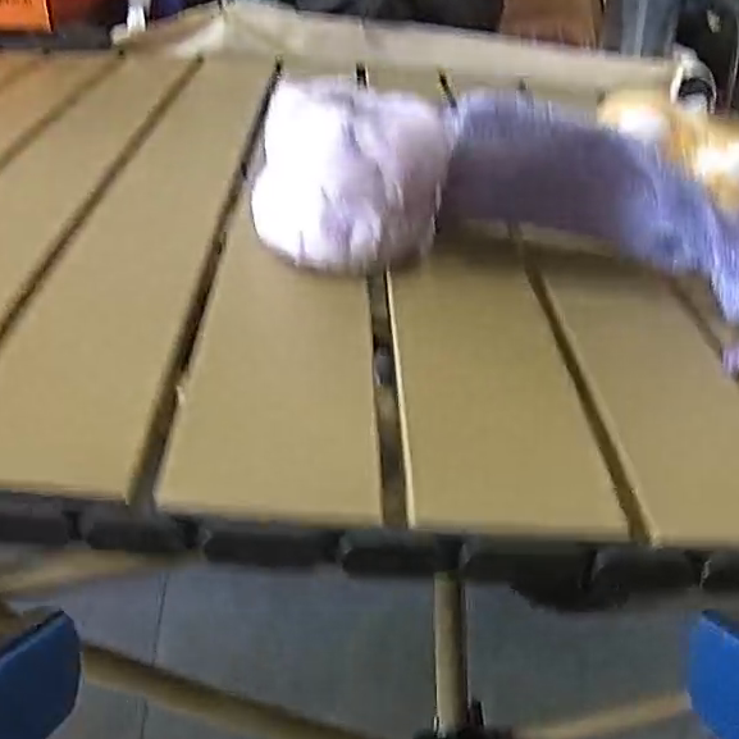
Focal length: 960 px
Question: If the purple wrapper tows the crumpled lilac wad behind it, which way is the pair heading in the image, right or left?
A: right
B: left
Answer: A: right

Question: Suppose this photo were printed on window glass so it reads correctly from indoors. Seen from outdoors, is the purple wrapper to the right or left of the crumpled lilac wad?
A: right
B: left
Answer: B: left

